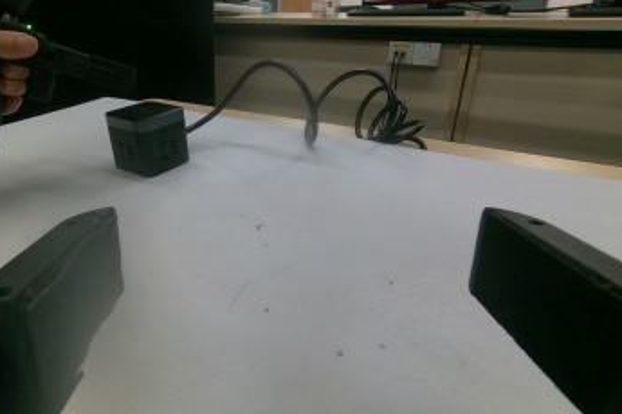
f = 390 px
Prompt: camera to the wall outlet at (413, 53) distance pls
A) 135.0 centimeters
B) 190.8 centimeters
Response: A) 135.0 centimeters

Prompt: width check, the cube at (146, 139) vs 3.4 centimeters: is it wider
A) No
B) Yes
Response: B) Yes

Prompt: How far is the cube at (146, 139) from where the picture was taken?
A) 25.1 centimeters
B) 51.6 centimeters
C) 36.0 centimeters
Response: C) 36.0 centimeters

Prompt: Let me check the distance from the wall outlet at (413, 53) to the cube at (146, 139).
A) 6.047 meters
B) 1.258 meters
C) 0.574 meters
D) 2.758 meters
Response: B) 1.258 meters

